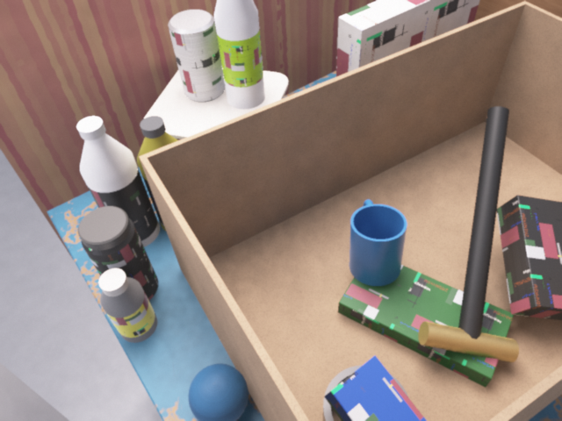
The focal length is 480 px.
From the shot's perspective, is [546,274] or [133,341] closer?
[546,274]

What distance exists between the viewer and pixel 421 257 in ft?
2.225

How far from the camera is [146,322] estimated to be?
599 mm

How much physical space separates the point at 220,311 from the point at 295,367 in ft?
0.547

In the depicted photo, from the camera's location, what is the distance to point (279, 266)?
0.680 m

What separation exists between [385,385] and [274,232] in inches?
11.92

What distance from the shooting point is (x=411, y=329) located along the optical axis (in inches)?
22.78

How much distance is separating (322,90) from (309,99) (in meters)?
0.020

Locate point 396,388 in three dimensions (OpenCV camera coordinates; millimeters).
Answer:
(115, 177, 477)

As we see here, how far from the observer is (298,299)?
0.643 metres

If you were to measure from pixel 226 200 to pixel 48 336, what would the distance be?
131.2 cm

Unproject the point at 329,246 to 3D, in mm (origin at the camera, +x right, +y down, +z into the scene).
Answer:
(71, 52, 699)

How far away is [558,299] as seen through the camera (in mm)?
553

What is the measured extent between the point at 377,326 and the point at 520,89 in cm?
46.3

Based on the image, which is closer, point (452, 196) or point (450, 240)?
point (450, 240)

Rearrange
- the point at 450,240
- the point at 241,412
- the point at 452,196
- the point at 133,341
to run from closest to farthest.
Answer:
the point at 241,412
the point at 133,341
the point at 450,240
the point at 452,196

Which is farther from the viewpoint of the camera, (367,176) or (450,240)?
(367,176)

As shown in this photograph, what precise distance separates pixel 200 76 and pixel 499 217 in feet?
1.531

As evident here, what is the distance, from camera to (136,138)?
879 mm

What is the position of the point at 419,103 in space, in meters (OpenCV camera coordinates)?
(0.208, -0.162, 0.720)

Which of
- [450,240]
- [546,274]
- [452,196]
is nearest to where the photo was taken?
[546,274]

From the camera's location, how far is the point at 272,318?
626mm

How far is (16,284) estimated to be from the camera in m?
1.780
